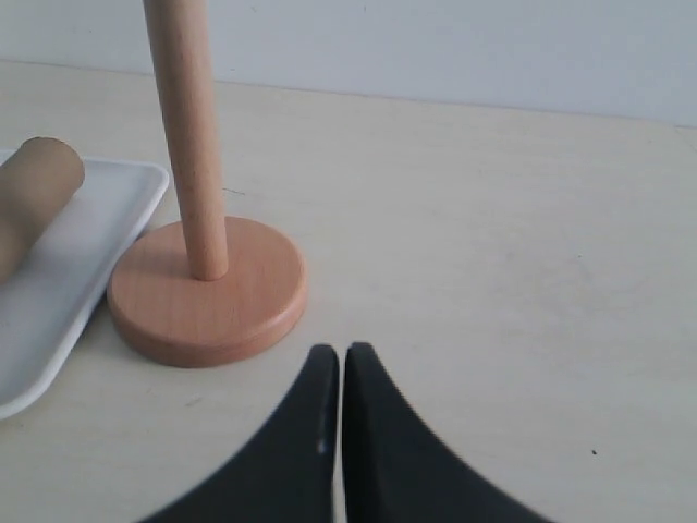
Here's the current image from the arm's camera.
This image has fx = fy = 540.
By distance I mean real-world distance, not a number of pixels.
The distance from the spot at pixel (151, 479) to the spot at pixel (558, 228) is 36 centimeters.
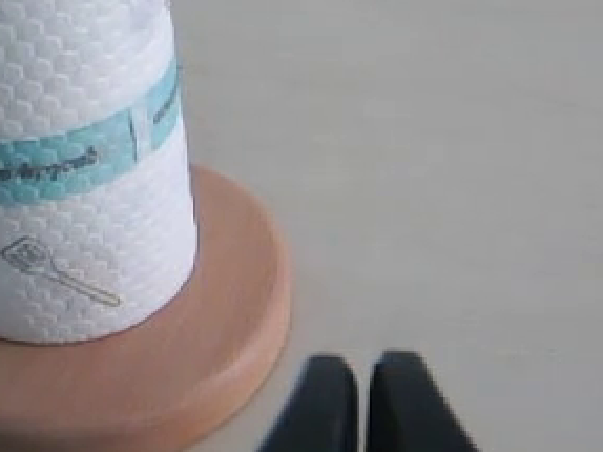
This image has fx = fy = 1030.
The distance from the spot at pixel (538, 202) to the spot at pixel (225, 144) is 13 centimeters.
